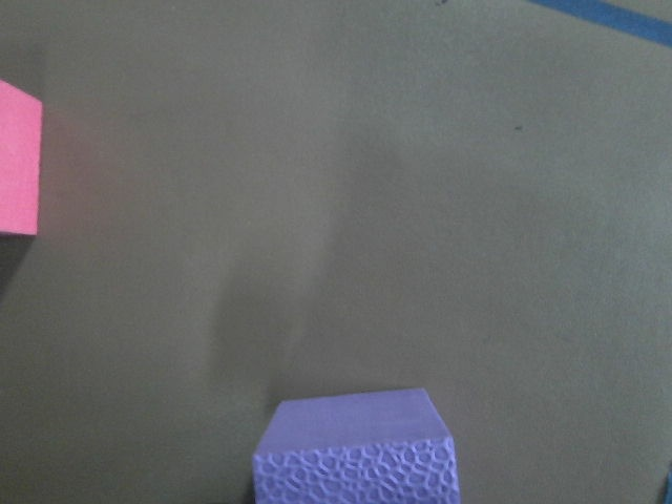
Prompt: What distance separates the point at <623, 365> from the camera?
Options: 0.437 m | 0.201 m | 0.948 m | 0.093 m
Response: 0.201 m

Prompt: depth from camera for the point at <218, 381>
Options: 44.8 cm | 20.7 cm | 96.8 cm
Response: 20.7 cm

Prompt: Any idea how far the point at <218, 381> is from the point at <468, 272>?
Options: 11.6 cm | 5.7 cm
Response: 11.6 cm

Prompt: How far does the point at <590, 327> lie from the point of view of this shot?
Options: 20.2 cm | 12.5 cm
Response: 20.2 cm

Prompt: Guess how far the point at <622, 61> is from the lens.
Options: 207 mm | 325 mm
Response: 207 mm

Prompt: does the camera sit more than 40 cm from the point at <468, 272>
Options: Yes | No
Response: No

